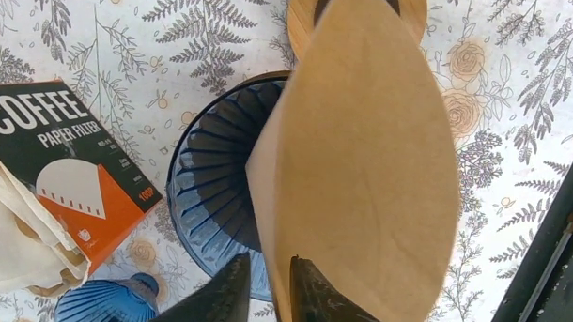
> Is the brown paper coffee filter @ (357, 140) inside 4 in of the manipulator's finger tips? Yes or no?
yes
